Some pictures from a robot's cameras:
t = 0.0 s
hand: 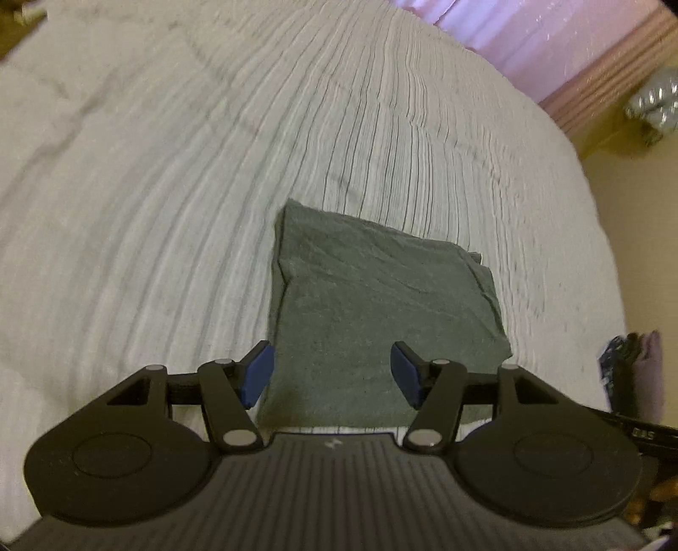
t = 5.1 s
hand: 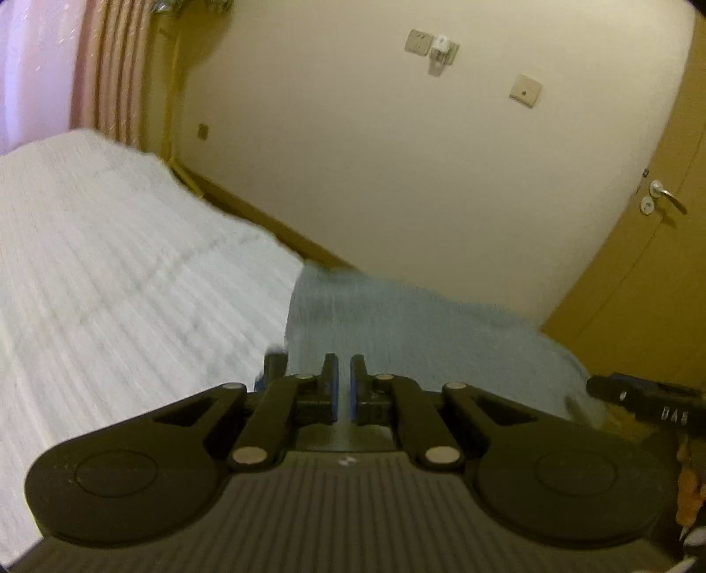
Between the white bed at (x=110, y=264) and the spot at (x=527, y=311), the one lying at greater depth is the spot at (x=527, y=311).
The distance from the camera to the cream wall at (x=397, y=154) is 109 cm.
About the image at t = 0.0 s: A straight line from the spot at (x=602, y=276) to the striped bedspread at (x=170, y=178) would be 117 cm long.
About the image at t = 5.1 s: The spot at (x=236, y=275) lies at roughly 49 cm from the camera.
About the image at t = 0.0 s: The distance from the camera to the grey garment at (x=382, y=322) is 32 cm.
